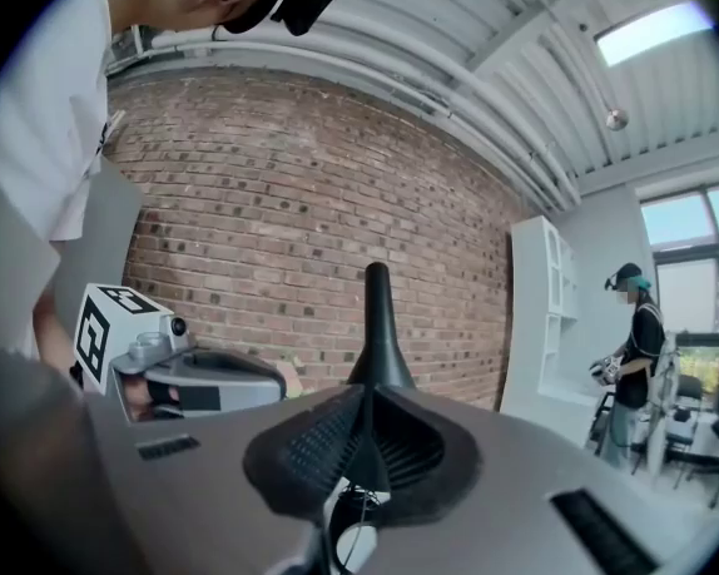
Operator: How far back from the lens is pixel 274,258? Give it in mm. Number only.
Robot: 702
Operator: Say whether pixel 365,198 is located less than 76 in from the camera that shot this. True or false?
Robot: True.
